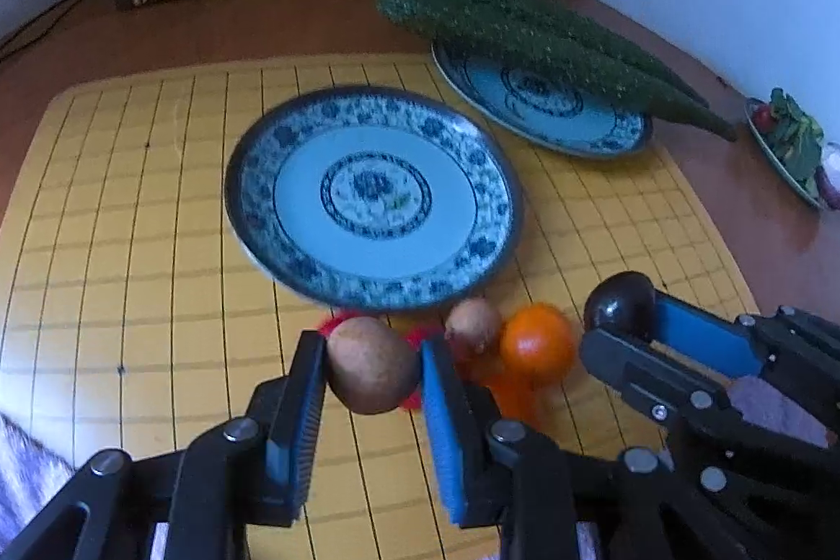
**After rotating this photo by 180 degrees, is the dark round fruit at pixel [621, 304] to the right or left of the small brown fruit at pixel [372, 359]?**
Left.

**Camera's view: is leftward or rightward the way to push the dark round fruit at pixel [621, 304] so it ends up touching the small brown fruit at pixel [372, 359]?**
Leftward.

